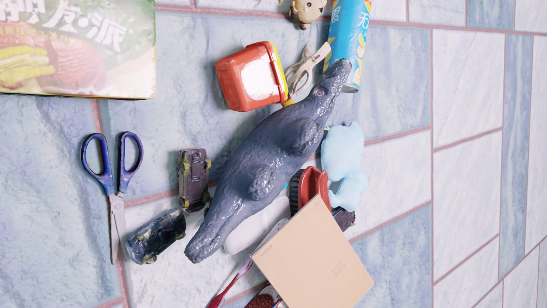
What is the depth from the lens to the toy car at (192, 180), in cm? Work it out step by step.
Edge pixels: (194, 147), (194, 212)
Real size across the line of sight ~ 8.9 cm
Apparent size = 212 - 147 = 65 px
Focal length ~ 390 px
Distance = focal length * real size / apparent size = 390 * 8.9 / 65 = 53.4 cm
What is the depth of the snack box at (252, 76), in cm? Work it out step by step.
Edge pixels: (247, 45), (264, 106)
Real size across the line of sight ~ 9.1 cm
Apparent size = sqrt((264 - 247)**2 + (106 - 45)**2) = 63 px
Distance = focal length * real size / apparent size = 390 * 9.1 / 63 = 56.3 cm
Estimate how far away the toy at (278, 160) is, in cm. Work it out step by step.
Edge pixels: (350, 62), (186, 256)
Real size across the line of sight ~ 36.5 cm
Apparent size = sqrt((350 - 186)**2 + (256 - 62)**2) = 254 px
Distance = focal length * real size / apparent size = 390 * 36.5 / 254 = 56.0 cm
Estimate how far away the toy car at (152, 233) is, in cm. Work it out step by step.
Edge pixels: (130, 258), (183, 214)
Real size across the line of sight ~ 9.0 cm
Apparent size = sqrt((183 - 130)**2 + (258 - 214)**2) = 69 px
Distance = focal length * real size / apparent size = 390 * 9.0 / 69 = 50.9 cm
